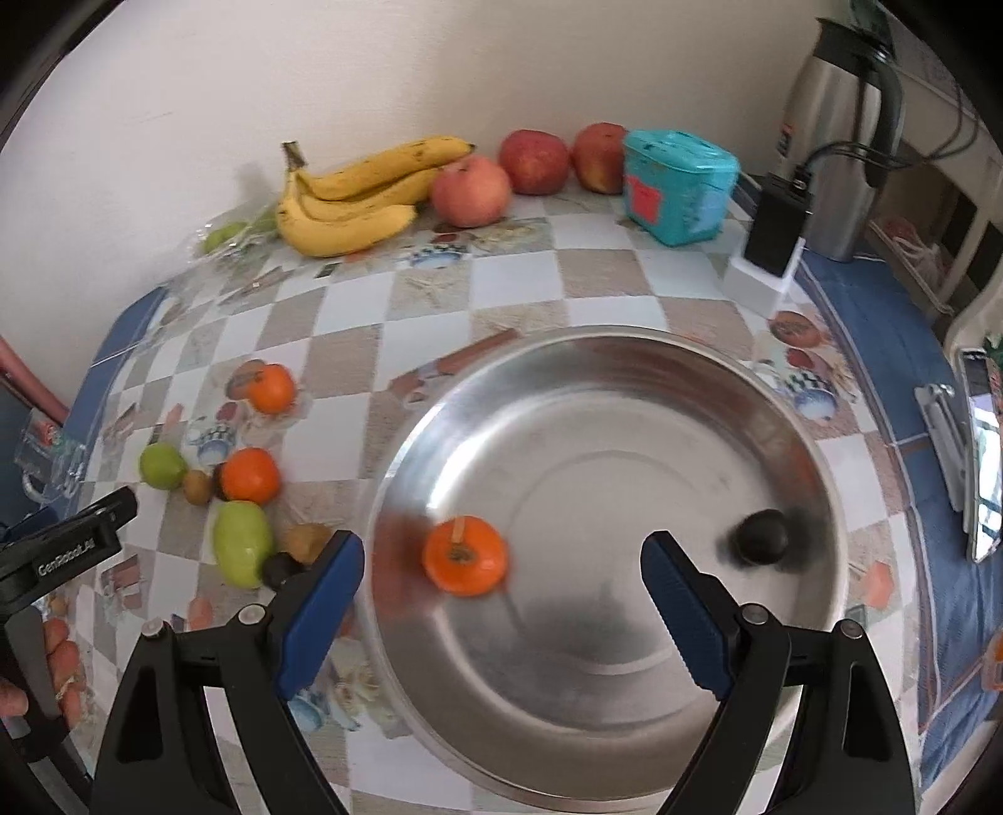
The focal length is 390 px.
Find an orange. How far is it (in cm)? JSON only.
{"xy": [464, 555], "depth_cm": 15.4}
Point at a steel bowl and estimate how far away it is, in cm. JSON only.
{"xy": [551, 689], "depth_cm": 14.7}
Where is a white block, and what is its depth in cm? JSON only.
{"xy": [757, 289], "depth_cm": 22.0}
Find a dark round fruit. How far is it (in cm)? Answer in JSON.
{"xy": [760, 538], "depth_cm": 14.7}
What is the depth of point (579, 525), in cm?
18.4
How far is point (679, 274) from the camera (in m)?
0.258
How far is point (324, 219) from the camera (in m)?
0.330
